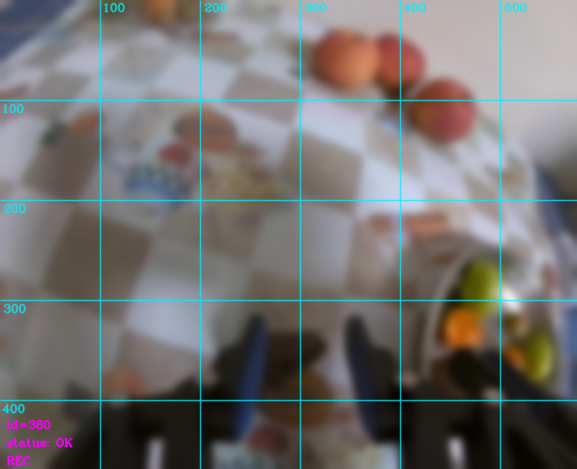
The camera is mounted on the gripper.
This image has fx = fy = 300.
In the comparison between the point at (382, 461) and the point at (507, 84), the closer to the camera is the point at (382, 461).
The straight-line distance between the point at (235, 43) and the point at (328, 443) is 37.5 cm.
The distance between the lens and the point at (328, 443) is 15.2 cm.
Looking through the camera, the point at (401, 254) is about 22.5 cm away.
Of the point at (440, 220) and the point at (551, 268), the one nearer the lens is the point at (440, 220).
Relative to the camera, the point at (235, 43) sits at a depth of 27.6 cm.
